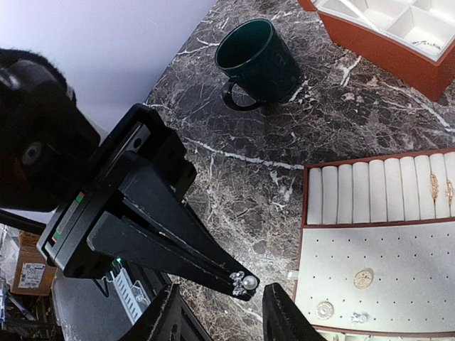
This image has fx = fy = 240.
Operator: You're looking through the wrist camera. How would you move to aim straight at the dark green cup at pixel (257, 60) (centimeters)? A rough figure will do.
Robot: 4 right and 9 up
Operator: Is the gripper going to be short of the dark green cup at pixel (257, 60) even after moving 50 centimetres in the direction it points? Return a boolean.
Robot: False
